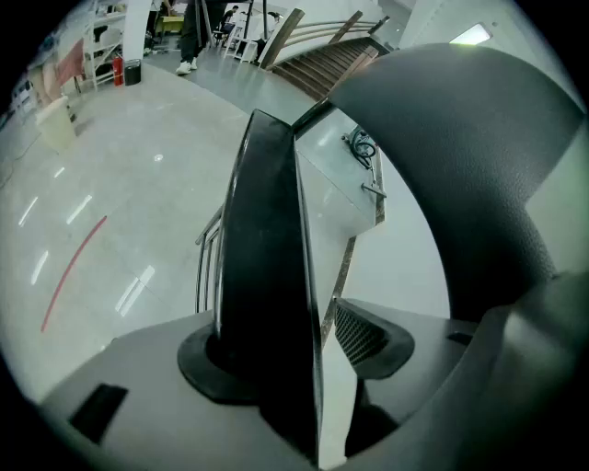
In the actual world, point (193,223) is how far from point (319,135)? Roughly is fine.
51in.

Between point (340,200) and point (420,249), which is at greater depth?
Point (340,200).

How far is point (319,135) from me, looking through this camera? Roughly is fine.
47in.

